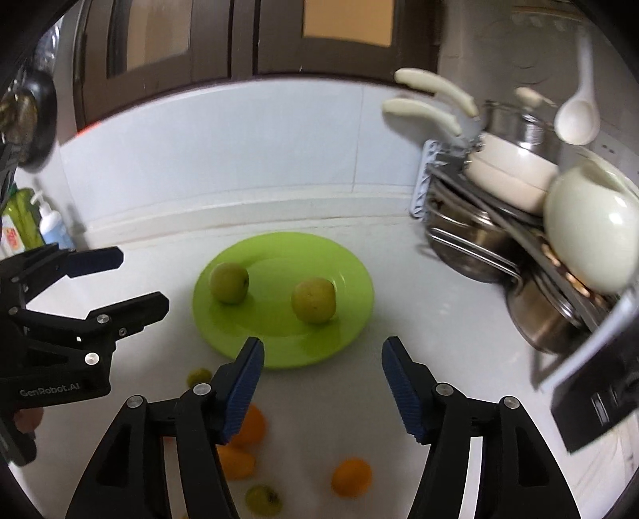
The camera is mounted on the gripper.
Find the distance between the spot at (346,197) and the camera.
Its depth is about 43.4 centimeters.
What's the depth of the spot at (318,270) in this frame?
It's about 33.7 centimeters away.
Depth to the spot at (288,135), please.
About 35.1 centimeters.
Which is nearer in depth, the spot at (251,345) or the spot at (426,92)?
The nearer one is the spot at (251,345).
